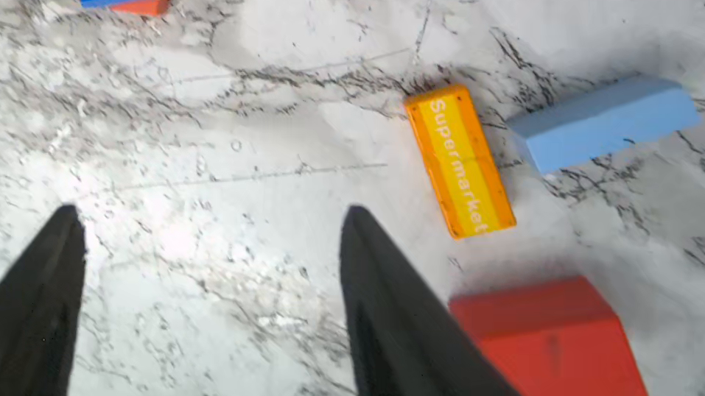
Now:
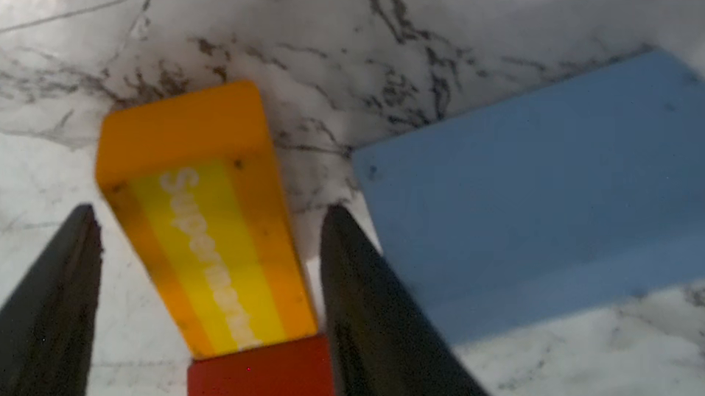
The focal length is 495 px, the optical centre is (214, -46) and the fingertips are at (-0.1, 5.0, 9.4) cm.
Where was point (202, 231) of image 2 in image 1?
[449, 137]
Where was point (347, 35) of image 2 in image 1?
[496, 64]
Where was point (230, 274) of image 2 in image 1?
[464, 166]
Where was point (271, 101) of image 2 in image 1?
[470, 96]
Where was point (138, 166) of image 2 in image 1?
[420, 101]
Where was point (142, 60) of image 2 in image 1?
[416, 74]
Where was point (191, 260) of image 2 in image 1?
[446, 156]
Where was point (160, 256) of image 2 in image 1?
[432, 155]
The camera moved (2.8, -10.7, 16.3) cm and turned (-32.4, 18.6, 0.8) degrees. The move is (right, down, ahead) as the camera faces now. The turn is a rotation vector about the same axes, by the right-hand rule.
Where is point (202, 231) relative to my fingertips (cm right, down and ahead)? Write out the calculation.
Match in image 1: (449, 137)
Lens distortion: small
Without the rotation = (449, 137) rotated by (32.4, -18.6, -0.8) degrees = (265, -160)
Shift in y = -160 − 231 = -391 px
Pixels from centre = -160 − (-46) = -114 px
Depth = (focal length × move down − pixels from centre × move ahead) ÷ shift = (495 × (-10.7) − (-114) × 16.3) ÷ (-391) = (-5296.5 − (-1858.2)) ÷ (-391) = -3438.3 ÷ (-391) = 8.8 cm
Right of the camera ≈ -0.2 cm
Down from the camera ≈ 4.6 cm
From the fingertips = (right, down, depth) − fingertips = (-0.2, 4.6, 8.8) − (-0.1, 5.0, 9.4) = (-0.1, -0.4, -0.6) cm
Would the fingertips close on that exact spot? yes
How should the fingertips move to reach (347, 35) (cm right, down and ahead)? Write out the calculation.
Match in image 1: (496, 64)
Lens distortion: small
Without the rotation = (496, 64) rotated by (32.4, -18.6, -0.8) degrees = (314, -226)
Shift in y = -226 − 35 = -261 px
Pixels from centre = -226 − (-46) = -180 px
Depth = (focal length × move down − pixels from centre × move ahead) ÷ shift = (495 × (-10.7) − (-180) × 16.3) ÷ (-261) = (-5296.5 − (-2934)) ÷ (-261) = -2362.5 ÷ (-261) = 9.1 cm
Right of the camera = (x − centre x) × depth ÷ focal length = (347 − 214) × 9.1 ÷ 495 = 2.4 cm
Down from the camera = (y − centre y) × depth ÷ focal length = (35 − (-46)) × 9.1 ÷ 495 = 1.5 cm
From the fingertips = (right, down, depth) − fingertips = (2.4, 1.5, 9.1) − (-0.1, 5.0, 9.4) = (2.5, -3.5, -0.3) cm
Would the fingertips close on that exact spot? no
